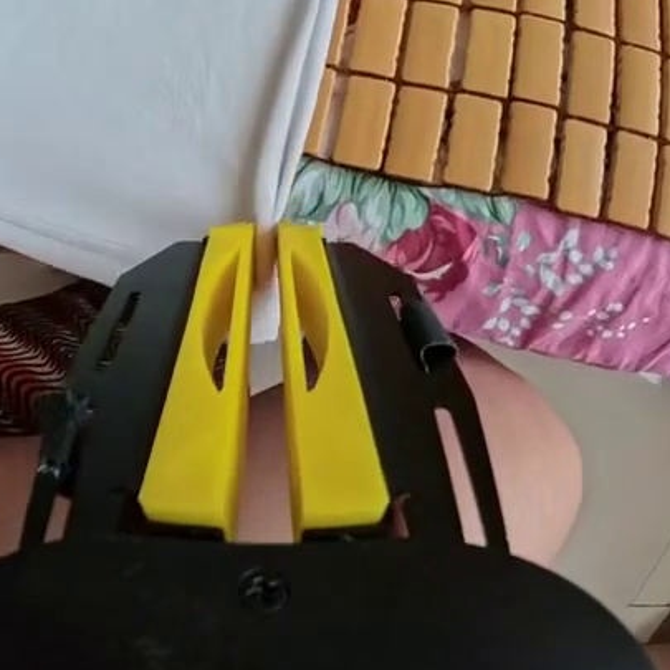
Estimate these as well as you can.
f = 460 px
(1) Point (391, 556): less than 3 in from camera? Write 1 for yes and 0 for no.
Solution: 1
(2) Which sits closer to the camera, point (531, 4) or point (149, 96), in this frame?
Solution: point (531, 4)
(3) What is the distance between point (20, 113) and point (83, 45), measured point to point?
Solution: about 2.2 in
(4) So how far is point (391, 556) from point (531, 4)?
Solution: about 8.7 in
